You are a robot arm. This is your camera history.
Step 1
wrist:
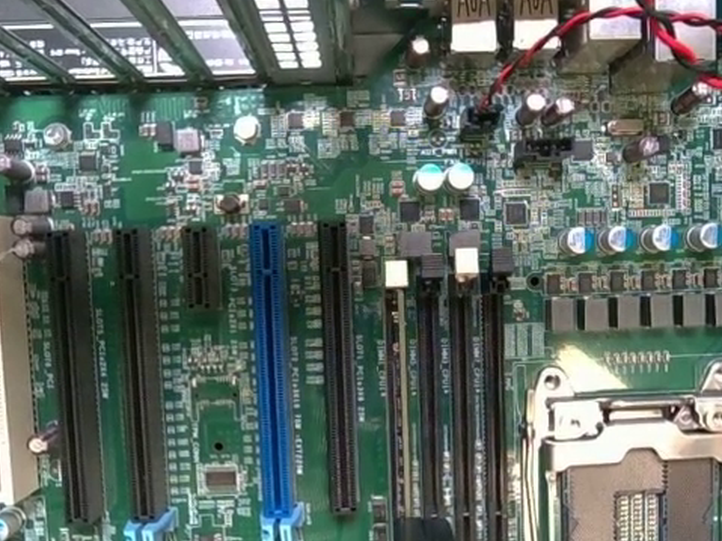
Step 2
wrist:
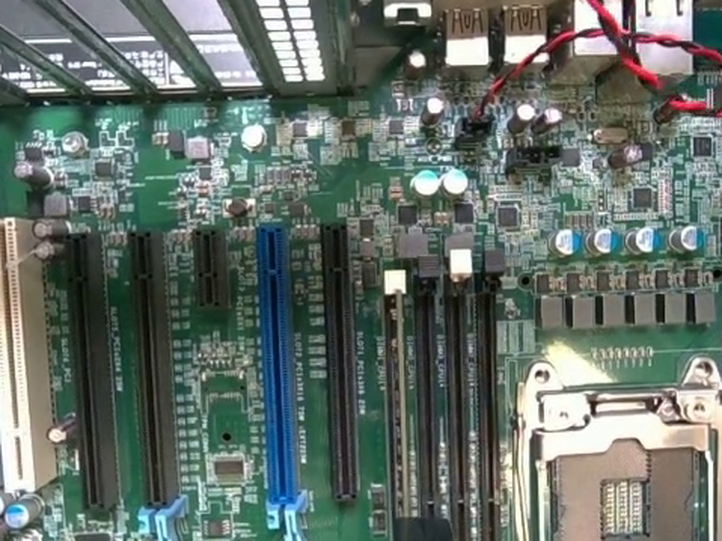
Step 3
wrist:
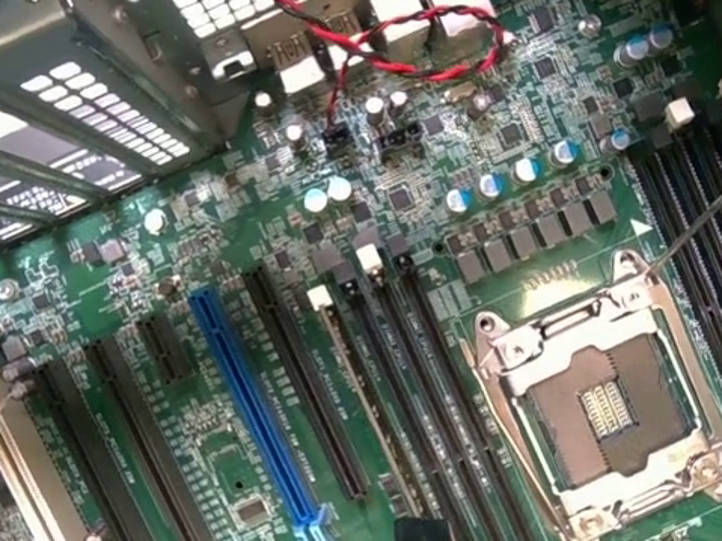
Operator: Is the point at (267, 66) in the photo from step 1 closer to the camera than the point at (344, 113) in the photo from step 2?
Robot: Yes.
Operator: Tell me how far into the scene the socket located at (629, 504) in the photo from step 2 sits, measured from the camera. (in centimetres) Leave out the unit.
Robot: 19.6
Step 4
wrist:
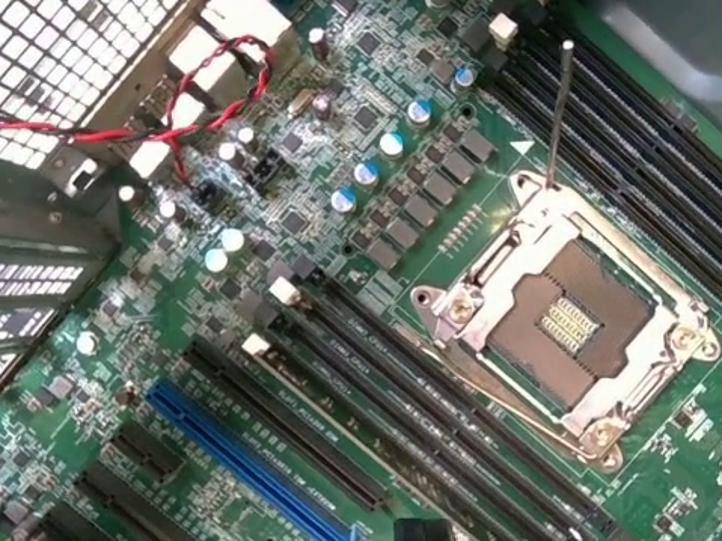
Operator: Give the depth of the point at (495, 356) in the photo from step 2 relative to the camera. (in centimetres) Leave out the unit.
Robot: 19.4
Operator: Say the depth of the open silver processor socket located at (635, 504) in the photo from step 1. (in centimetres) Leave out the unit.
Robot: 18.4
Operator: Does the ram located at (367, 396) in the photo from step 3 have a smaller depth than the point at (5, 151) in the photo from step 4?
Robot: No.
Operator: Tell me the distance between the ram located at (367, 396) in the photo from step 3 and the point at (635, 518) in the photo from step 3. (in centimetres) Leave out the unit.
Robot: 10.9
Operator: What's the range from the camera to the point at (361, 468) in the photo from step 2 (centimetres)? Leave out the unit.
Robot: 19.8
